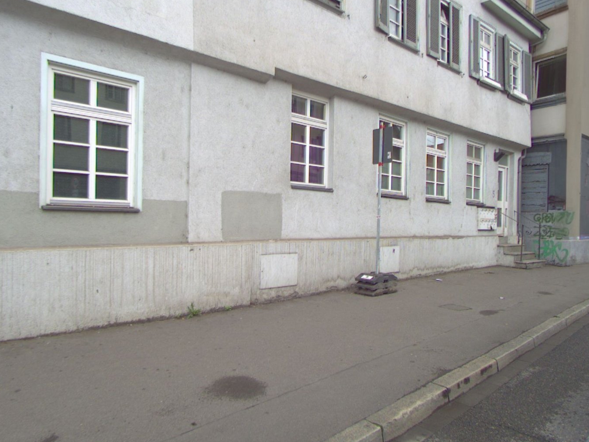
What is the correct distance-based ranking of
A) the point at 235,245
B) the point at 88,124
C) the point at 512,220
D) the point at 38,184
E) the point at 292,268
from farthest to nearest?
the point at 512,220 → the point at 292,268 → the point at 235,245 → the point at 88,124 → the point at 38,184

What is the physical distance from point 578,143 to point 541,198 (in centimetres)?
185

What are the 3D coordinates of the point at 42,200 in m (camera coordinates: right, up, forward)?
(-2.84, 0.23, 4.64)

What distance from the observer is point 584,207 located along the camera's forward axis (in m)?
14.8

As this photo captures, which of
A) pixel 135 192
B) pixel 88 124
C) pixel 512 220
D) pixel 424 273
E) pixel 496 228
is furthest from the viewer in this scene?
pixel 512 220

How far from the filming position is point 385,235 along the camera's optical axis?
30.5 ft

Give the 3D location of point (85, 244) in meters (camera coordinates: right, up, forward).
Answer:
(-2.50, -0.26, 4.97)

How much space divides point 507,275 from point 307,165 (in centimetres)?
605

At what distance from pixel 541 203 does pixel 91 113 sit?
14.3m

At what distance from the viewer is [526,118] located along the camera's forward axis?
13.9 m

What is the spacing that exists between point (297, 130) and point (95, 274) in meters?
4.42

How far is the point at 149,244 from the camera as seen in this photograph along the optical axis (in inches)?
213

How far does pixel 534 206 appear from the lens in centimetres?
1496

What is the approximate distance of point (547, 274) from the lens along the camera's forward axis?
1115 cm

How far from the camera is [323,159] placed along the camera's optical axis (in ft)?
27.1

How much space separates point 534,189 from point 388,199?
26.6 ft

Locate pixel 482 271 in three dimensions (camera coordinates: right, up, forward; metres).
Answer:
(4.62, -1.21, 11.15)

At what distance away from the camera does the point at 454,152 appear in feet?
37.4

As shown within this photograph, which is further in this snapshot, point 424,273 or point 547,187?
point 547,187

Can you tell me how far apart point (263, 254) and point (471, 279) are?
18.4 ft

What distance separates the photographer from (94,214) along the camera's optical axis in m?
5.04

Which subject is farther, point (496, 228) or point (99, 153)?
point (496, 228)

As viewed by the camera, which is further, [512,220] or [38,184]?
[512,220]
